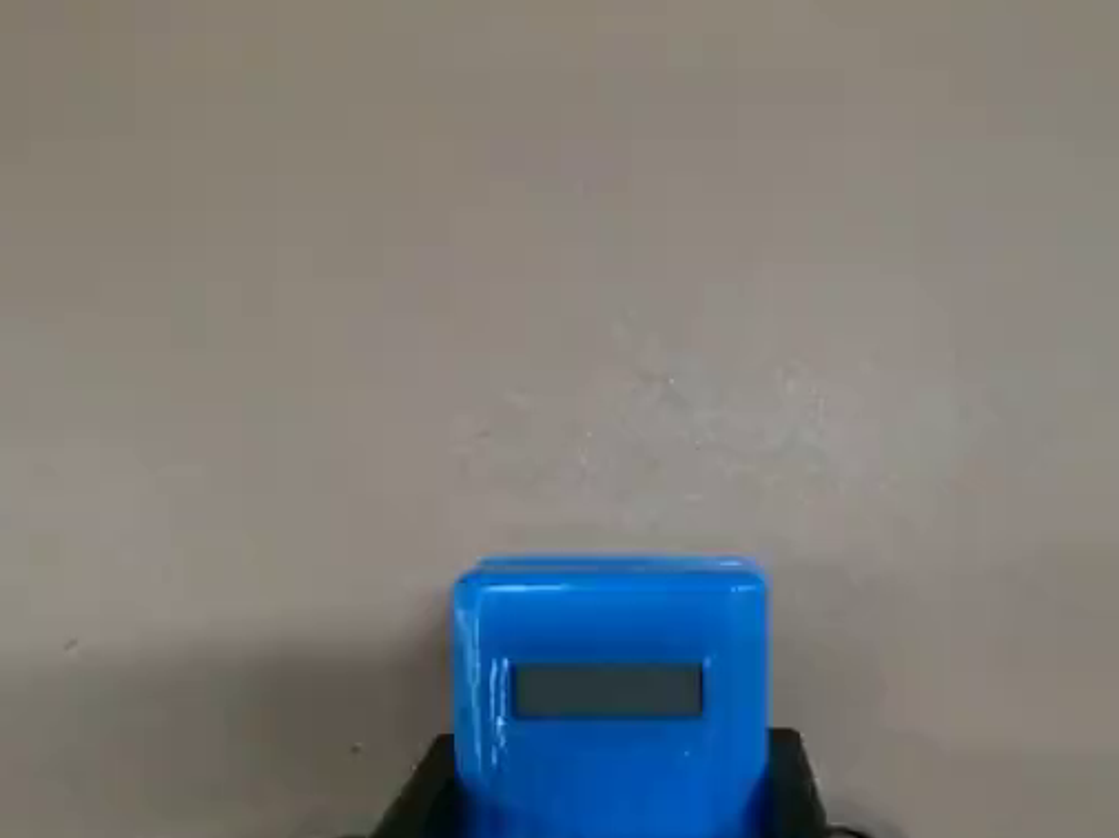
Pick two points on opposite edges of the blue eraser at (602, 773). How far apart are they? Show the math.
Actual size: about 4.7 cm
Endpoints: (459, 773), (765, 773)
Apparent size = 765 - 459 = 306 px
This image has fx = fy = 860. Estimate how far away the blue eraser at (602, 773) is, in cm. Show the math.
Distance = focal length * actual size / apparent size = 860 * 4.7 / 306 = 13.2 cm
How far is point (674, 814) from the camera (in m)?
0.132
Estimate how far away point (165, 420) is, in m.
0.171
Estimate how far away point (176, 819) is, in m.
0.162
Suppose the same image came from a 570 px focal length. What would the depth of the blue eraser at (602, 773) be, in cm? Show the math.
Distance = focal length * actual size / apparent size = 570 * 4.7 / 306 = 8.8 cm
